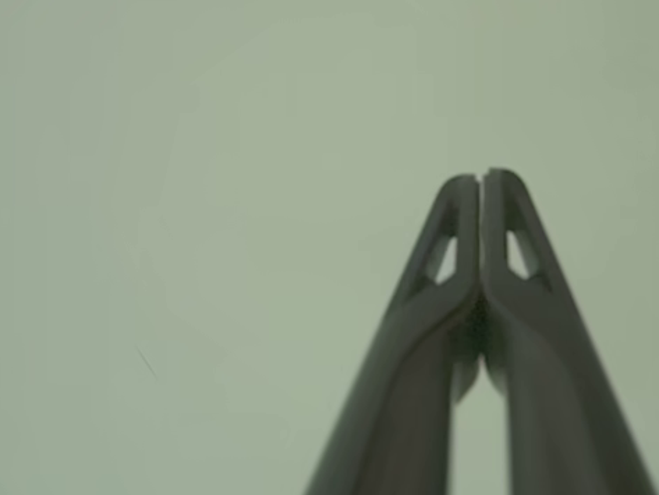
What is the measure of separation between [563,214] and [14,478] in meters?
0.746

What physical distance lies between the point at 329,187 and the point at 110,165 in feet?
0.616

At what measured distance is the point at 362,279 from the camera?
2.394ft

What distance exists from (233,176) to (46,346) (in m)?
0.292

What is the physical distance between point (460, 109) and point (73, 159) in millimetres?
332

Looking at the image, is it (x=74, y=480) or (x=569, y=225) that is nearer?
(x=569, y=225)

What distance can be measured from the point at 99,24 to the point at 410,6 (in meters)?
0.235

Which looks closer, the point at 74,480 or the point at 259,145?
the point at 259,145

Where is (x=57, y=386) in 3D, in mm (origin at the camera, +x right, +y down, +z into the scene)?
(-286, 147, 825)

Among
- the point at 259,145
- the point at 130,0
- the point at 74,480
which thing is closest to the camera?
the point at 130,0

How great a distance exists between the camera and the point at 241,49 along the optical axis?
1.817 ft

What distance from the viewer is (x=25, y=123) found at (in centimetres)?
60.0

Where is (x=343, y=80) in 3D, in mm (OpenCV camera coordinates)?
(13, -138, 568)

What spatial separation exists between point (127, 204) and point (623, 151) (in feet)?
1.491

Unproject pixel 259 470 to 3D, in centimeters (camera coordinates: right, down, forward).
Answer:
(-8.3, 28.6, 96.0)

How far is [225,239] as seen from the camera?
0.688m

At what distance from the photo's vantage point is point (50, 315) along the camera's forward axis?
0.751m

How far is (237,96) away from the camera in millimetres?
583

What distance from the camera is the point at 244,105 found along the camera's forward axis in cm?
58.9

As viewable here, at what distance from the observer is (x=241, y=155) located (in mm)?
624

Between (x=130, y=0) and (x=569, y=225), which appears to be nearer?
(x=130, y=0)

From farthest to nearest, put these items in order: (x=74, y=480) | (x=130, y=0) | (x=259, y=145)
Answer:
1. (x=74, y=480)
2. (x=259, y=145)
3. (x=130, y=0)

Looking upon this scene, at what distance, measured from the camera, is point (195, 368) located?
81.4cm
